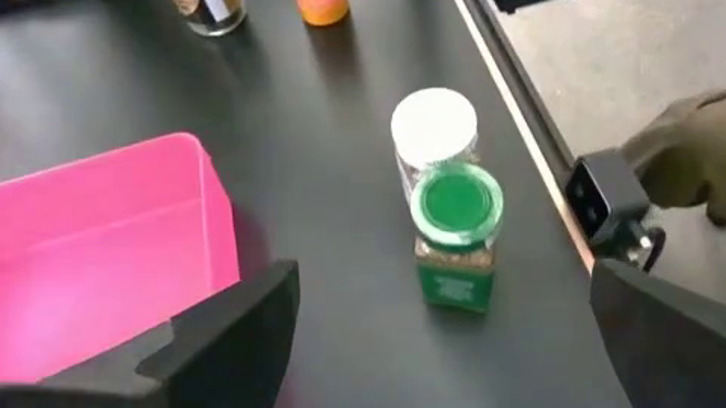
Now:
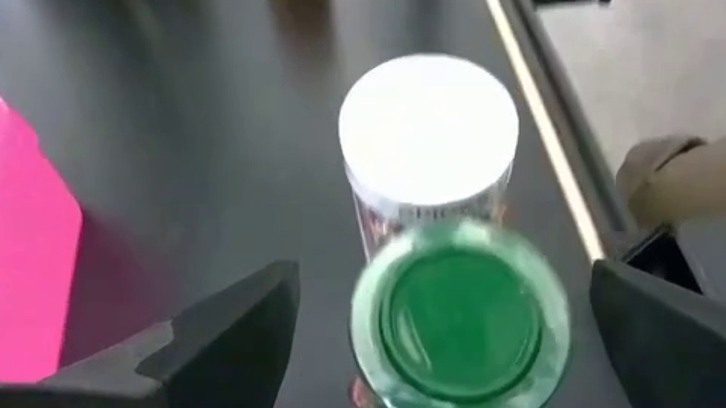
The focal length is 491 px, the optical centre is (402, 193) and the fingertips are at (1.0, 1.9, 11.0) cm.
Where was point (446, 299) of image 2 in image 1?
[451, 194]
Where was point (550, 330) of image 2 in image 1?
[495, 202]
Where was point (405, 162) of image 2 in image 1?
[425, 142]
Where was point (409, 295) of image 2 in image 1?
[436, 193]
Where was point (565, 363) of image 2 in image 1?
[502, 213]
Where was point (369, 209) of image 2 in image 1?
[409, 166]
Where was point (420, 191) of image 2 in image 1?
[433, 154]
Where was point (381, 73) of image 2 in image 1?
[410, 101]
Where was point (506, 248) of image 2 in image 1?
[476, 173]
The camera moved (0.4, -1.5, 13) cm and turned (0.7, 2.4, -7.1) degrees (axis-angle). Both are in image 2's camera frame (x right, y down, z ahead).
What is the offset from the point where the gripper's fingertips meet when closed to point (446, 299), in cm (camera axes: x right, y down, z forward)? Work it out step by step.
Same point in image 1: (451, 194)
Lens distortion: small
With the camera's turn undone = (451, 194) rotated by (-0.7, -2.4, 7.1) degrees = (429, 205)
Disparity in y = 205 - 299 = -94 px
Pixels from centre = 205 - 193 = 12 px
Depth = (focal length · move down - pixels from centre · move ahead) / disparity = (491 · (-1.5) - 12 · 13) / (-94) = (-736.5 - 156) / (-94) = -892.5 / (-94) = 9.5 cm
Right of the camera = (x - centre x) · depth / focal length = (446 - 402) · 9.5 / 491 = 0.9 cm
Down from the camera = (y - centre y) · depth / focal length = (299 - 193) · 9.5 / 491 = 2.1 cm
From the fingertips = (right, down, depth) - fingertips = (0.9, 2.1, 9.5) - (1.0, 1.9, 11.0) = (-0.1, 0.2, -1.5) cm
If I closed now, would that point be between the fingertips? yes
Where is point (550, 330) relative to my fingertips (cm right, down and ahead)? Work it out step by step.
Same point in image 1: (495, 202)
Lens distortion: small
With the camera's turn undone = (495, 202) rotated by (-0.7, -2.4, 7.1) degrees = (472, 218)
Disparity in y = 218 - 330 = -112 px
Pixels from centre = 218 - 193 = 25 px
Depth = (focal length · move down - pixels from centre · move ahead) / disparity = (491 · (-1.5) - 25 · 13) / (-112) = (-736.5 - 325) / (-112) = -1061.5 / (-112) = 9.5 cm
Right of the camera = (x - centre x) · depth / focal length = (550 - 402) · 9.5 / 491 = 2.9 cm
Down from the camera = (y - centre y) · depth / focal length = (330 - 193) · 9.5 / 491 = 2.7 cm
From the fingertips = (right, down, depth) - fingertips = (2.9, 2.7, 9.5) - (1.0, 1.9, 11.0) = (1.9, 0.8, -1.5) cm
If I closed now, would that point be between the fingertips? yes
